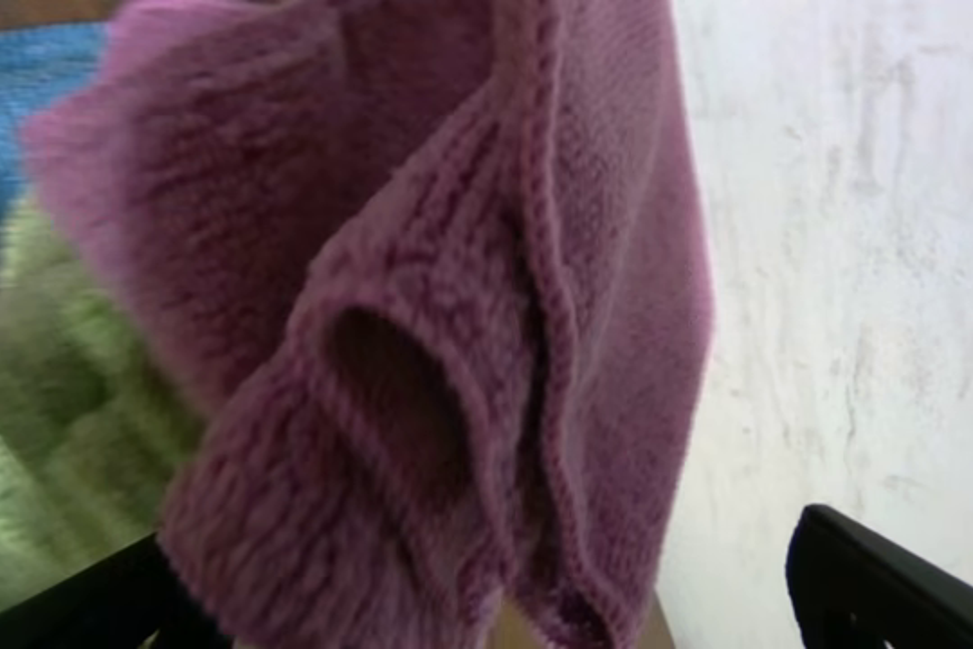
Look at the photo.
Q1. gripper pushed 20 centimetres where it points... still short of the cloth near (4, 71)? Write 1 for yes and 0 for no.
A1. 0

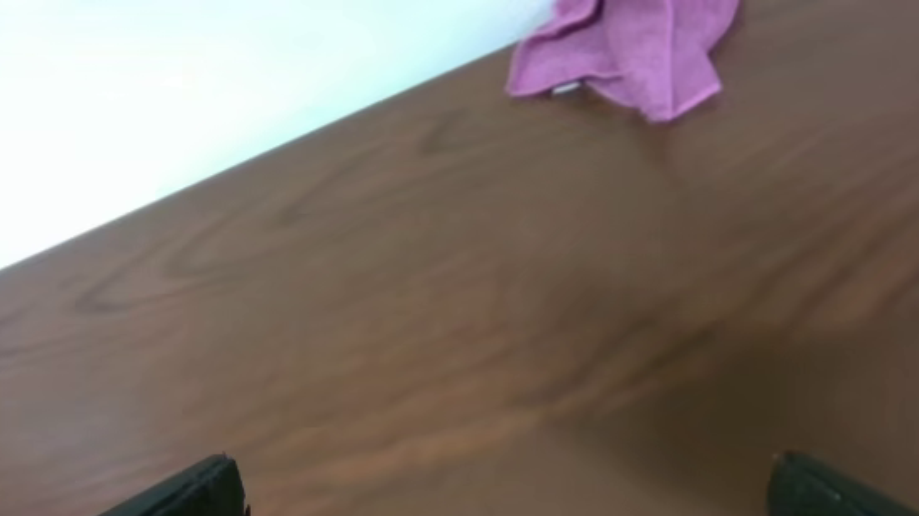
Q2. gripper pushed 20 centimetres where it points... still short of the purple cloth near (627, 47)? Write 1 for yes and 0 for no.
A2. 1

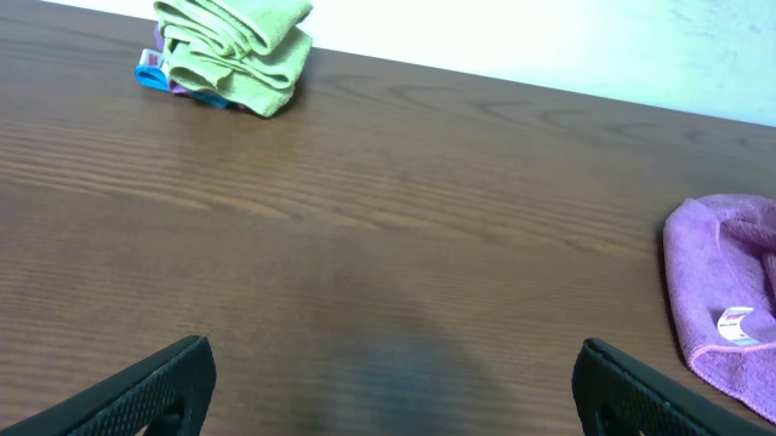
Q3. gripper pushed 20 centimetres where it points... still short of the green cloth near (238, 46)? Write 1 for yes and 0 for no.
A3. 1

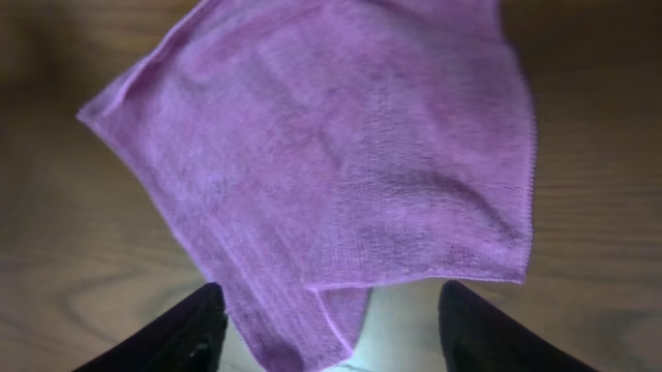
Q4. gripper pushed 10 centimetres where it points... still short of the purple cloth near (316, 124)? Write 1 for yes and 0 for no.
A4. 1

